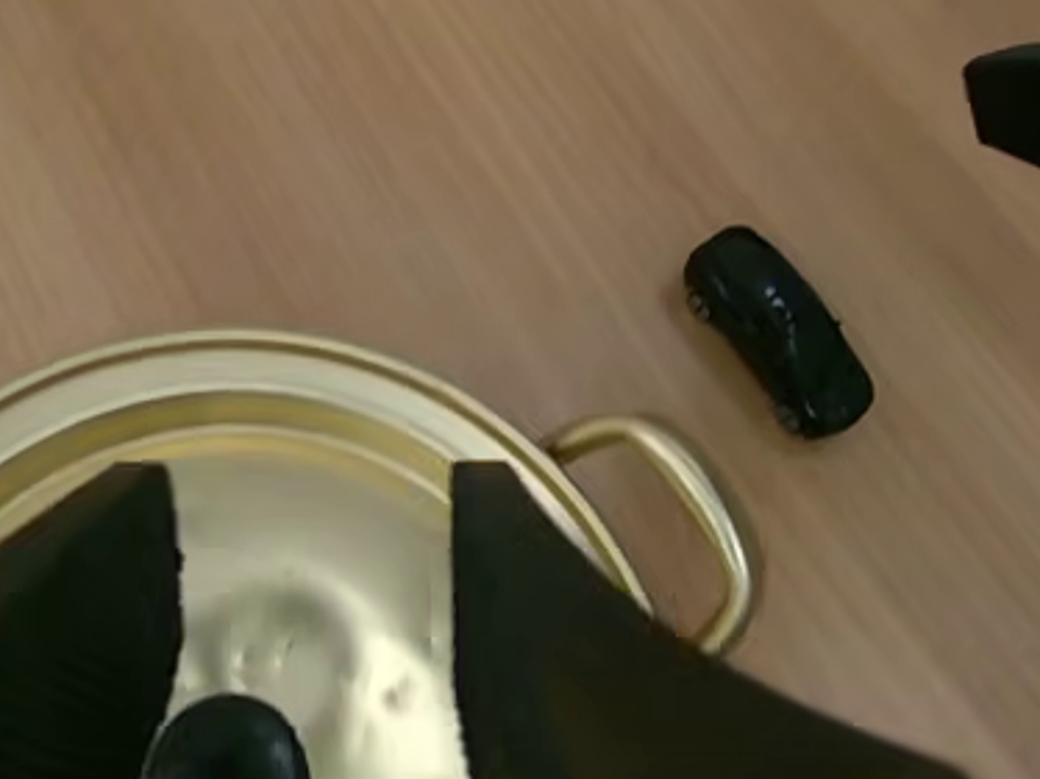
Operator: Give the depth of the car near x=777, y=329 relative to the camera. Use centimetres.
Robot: Approx. 31.7 centimetres
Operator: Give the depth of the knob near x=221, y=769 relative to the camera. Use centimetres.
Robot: Approx. 17.1 centimetres
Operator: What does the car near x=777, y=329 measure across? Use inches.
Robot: Approx. 1.2 inches
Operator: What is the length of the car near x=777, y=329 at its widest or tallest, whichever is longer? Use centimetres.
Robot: Approx. 6.7 centimetres
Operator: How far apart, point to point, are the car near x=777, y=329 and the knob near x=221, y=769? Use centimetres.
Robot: Approx. 20.7 centimetres
